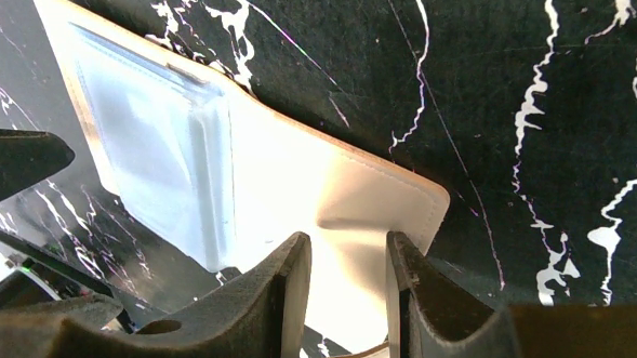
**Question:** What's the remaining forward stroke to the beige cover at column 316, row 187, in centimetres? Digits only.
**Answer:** 1.5

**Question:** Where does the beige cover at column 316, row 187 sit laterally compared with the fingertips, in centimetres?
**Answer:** left 0.9

